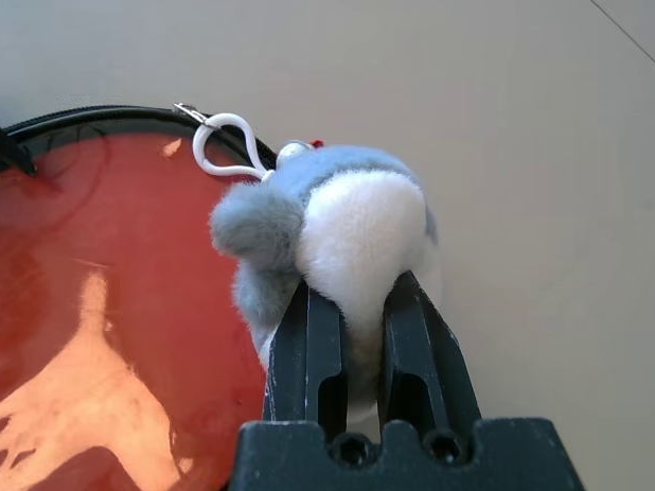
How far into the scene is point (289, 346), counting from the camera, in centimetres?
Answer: 8.9 cm from the camera.
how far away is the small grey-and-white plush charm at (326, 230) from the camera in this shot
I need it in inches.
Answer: 3.9 in, roughly.
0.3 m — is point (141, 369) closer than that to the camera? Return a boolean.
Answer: true
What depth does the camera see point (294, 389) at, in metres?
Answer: Its depth is about 0.080 m.
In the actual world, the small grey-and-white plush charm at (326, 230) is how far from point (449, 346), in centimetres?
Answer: ~3.8 cm
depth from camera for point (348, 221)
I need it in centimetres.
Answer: 10.1 cm.
